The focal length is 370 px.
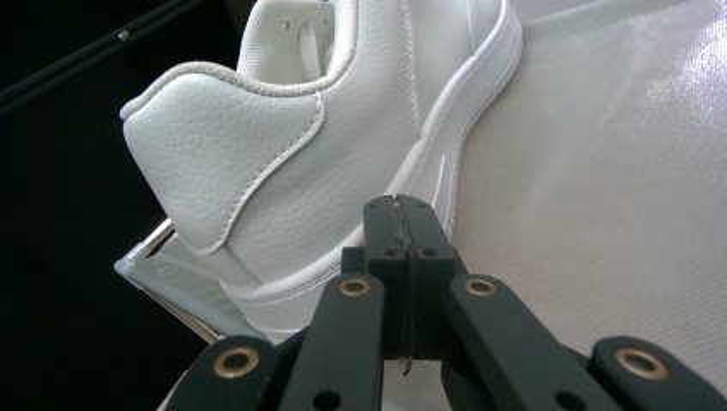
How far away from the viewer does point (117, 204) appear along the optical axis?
1004mm

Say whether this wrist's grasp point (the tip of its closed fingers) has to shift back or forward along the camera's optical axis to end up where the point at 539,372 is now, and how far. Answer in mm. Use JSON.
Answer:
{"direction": "back", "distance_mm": 58}

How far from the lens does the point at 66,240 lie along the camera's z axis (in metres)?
0.946

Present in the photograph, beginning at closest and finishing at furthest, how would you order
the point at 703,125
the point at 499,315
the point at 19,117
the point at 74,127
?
the point at 499,315 → the point at 703,125 → the point at 19,117 → the point at 74,127

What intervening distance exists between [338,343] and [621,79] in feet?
0.609

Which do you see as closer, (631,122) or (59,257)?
(631,122)

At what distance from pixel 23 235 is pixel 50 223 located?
0.187 feet

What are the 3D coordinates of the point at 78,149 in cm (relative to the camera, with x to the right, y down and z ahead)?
(-71.2, -13.7, 92.5)

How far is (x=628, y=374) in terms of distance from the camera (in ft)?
0.180

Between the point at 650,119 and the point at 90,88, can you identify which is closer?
the point at 650,119

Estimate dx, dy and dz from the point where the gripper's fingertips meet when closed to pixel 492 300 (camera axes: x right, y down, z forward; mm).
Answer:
(16, 12, -42)

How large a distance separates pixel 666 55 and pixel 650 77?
16mm

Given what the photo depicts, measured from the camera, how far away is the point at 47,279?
0.934 meters

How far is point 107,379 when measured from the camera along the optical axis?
1045 mm

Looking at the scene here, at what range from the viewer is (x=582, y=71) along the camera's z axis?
0.190 meters

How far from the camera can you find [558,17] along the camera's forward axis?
23.2cm

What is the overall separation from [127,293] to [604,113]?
3.986ft

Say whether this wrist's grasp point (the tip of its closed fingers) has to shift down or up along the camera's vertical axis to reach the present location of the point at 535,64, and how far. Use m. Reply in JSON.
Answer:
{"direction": "up", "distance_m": 0.088}

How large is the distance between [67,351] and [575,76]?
1273mm

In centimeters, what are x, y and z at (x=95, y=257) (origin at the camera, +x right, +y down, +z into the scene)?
(-71.7, 14.3, 99.3)

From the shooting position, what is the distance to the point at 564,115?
0.176m

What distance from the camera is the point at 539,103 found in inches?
7.50

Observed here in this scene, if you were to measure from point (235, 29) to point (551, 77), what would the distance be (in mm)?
1200

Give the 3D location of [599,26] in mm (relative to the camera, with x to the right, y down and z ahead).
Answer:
(134, -101, 209)

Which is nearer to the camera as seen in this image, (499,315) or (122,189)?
(499,315)

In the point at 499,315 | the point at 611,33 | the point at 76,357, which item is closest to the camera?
the point at 499,315

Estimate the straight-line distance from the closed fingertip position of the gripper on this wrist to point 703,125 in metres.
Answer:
0.123
